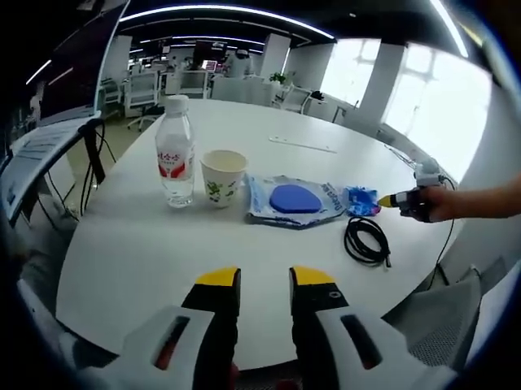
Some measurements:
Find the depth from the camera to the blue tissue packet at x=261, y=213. 287 mm.
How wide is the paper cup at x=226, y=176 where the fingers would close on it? 59 mm.
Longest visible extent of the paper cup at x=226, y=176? 95 mm.
